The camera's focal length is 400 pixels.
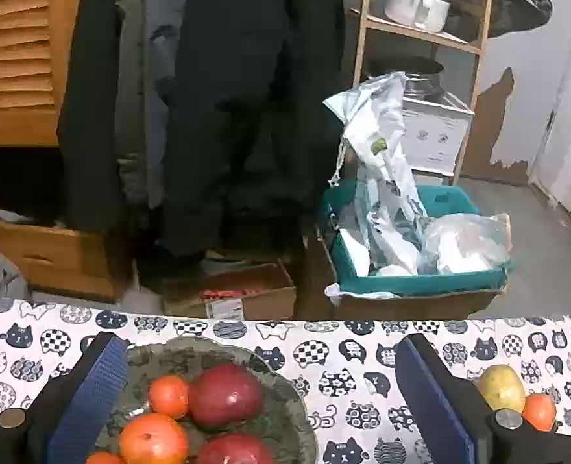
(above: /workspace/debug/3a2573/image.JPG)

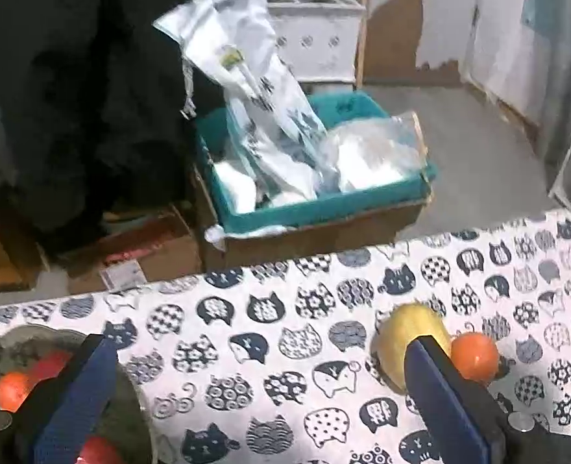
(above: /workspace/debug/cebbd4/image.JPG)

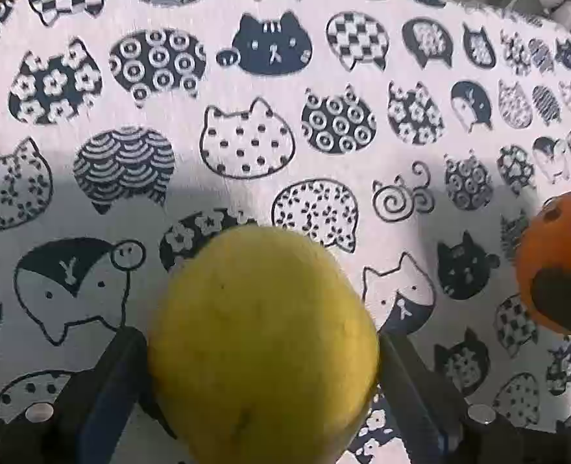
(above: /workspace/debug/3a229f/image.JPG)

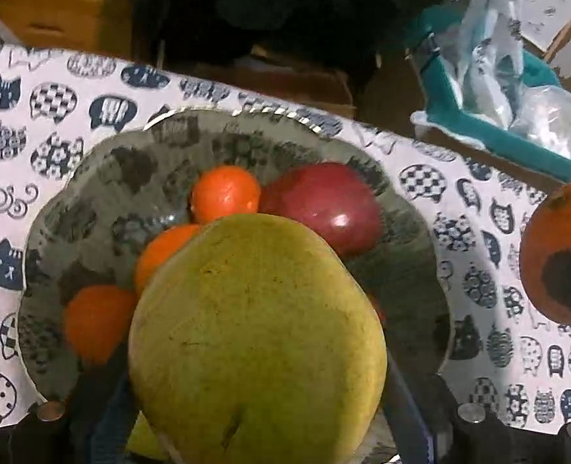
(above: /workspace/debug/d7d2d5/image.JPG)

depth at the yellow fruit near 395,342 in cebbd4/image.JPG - 329 mm
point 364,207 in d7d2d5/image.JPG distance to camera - 229 mm
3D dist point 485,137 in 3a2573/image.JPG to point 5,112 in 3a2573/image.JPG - 1897 mm
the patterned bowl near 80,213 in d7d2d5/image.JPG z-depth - 237 mm
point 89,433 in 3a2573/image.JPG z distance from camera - 84 mm
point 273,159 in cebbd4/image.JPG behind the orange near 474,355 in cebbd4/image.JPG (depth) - 272 mm
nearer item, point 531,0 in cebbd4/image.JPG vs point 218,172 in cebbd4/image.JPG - Point 218,172 in cebbd4/image.JPG
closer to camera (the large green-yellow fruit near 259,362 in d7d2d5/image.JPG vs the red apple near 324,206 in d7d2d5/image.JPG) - The large green-yellow fruit
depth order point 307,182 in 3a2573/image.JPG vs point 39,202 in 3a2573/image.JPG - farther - Point 39,202 in 3a2573/image.JPG
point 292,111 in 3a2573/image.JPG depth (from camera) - 636 mm
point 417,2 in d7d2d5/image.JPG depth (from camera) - 488 mm
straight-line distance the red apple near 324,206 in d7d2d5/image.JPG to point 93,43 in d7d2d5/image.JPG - 654 mm
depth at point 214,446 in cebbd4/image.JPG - 281 mm
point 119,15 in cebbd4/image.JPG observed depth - 456 mm
